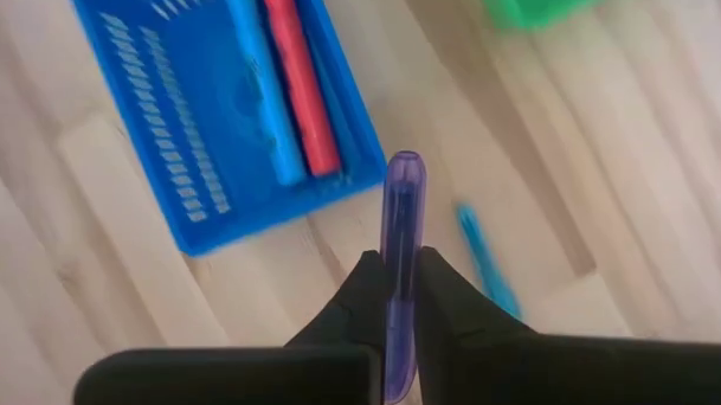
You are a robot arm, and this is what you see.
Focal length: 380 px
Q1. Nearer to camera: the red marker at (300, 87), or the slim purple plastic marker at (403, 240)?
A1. slim purple plastic marker

